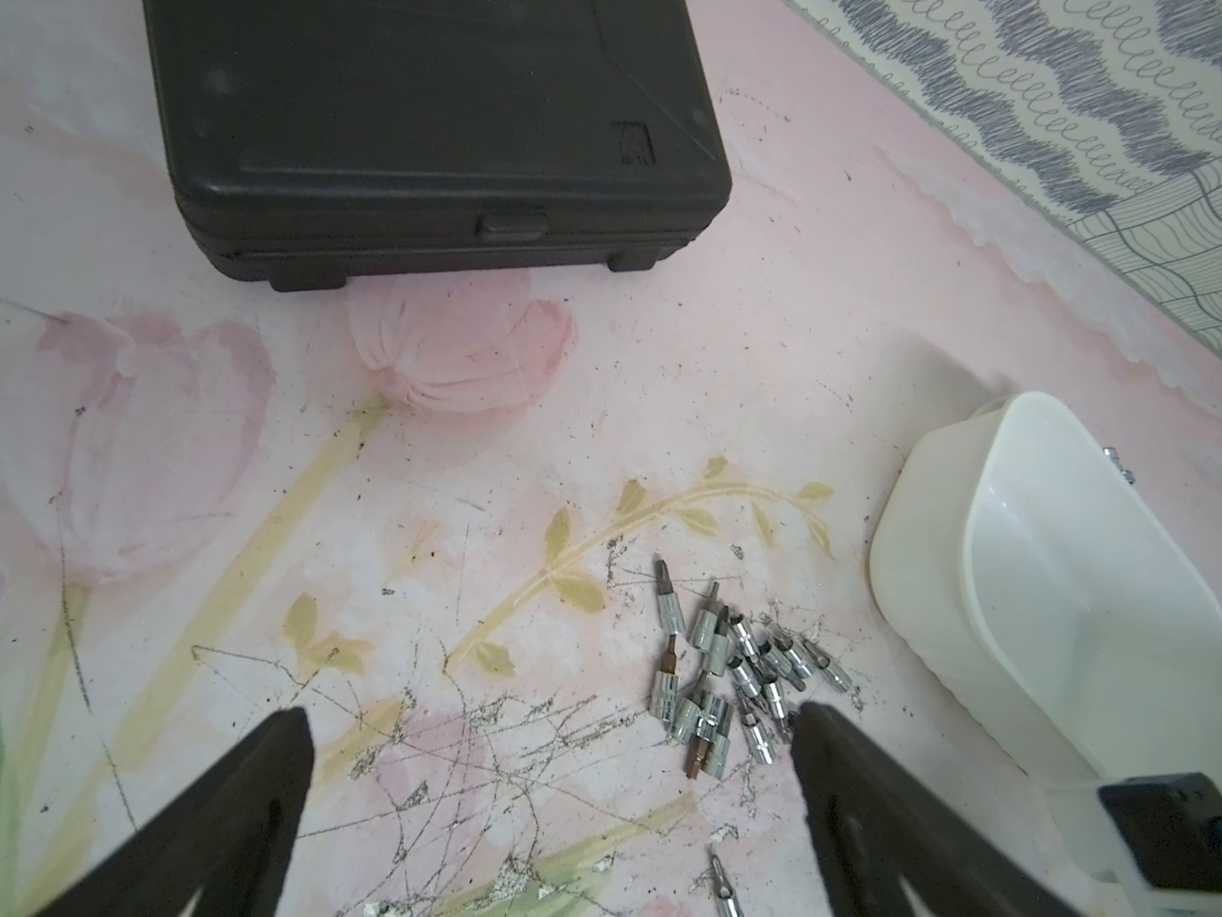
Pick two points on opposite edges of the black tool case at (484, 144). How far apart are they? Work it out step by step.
Physical size ≈ 22.0 cm
Opposite edges: (165, 144), (722, 144)
Size in the image = 722 - 165 = 557 px
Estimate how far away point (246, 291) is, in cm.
21.7
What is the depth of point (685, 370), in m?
0.293
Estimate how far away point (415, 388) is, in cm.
23.6
